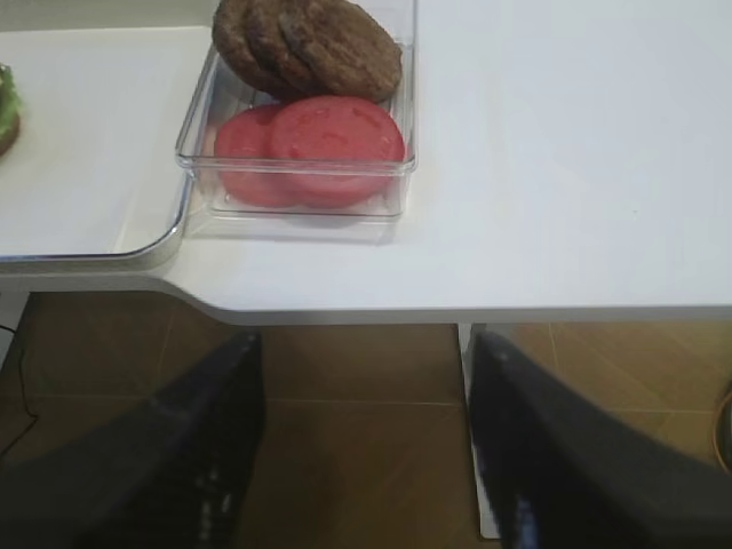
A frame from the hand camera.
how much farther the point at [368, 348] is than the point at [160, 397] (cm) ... 107.1
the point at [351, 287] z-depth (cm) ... 31.4
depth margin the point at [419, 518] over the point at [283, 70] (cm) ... 61.9
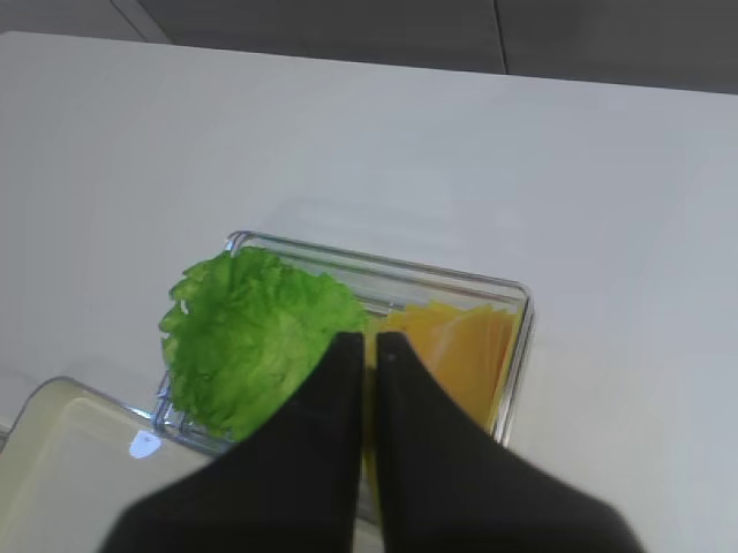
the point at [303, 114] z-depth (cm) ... 49.2
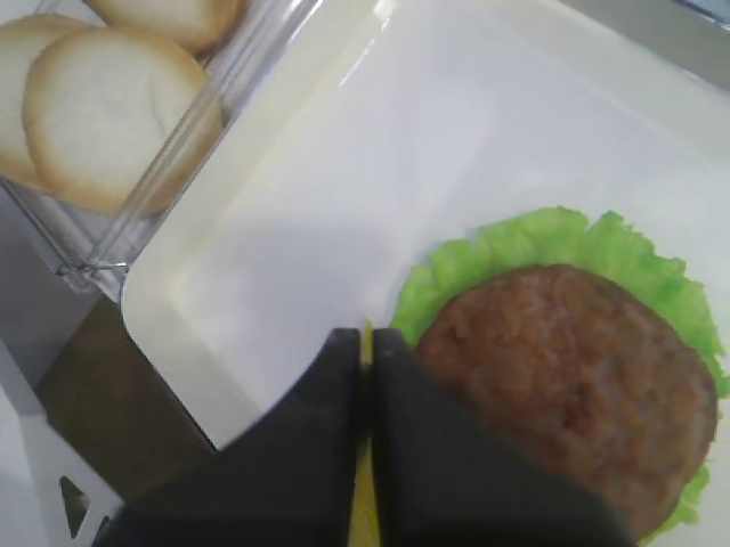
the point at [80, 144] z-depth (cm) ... 27.0
